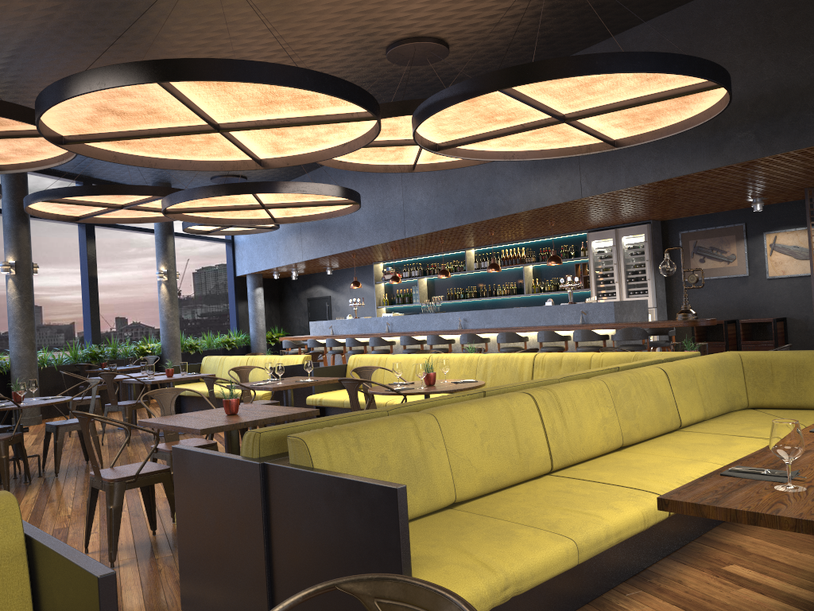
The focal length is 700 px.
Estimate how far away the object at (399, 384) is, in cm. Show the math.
Edges: (388, 384), (414, 384)
True span: about 23.4 cm
Span in pixels = 414 - 388 = 26 px
Distance = focal length * true span / span in pixels = 700 * 23.4 / 26 = 630.0 cm
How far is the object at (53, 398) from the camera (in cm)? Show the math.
Edges: (34, 398), (69, 398)
True span: about 35.4 cm
Span in pixels = 69 - 34 = 35 px
Distance = focal length * true span / span in pixels = 700 * 35.4 / 35 = 708.0 cm
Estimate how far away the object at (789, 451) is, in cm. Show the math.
Edges: (786, 419), (787, 492)
True span: about 22.1 cm
Span in pixels = sqrt((787 - 786)^2 + (492 - 419)^2) = 73 px
Distance = focal length * true span / span in pixels = 700 * 22.1 / 73 = 211.9 cm
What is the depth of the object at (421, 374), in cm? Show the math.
Edges: (418, 363), (424, 388)
True span: about 20.8 cm
Span in pixels = sqrt((424 - 418)^2 + (388 - 363)^2) = 26 px
Distance = focal length * true span / span in pixels = 700 * 20.8 / 26 = 560.0 cm
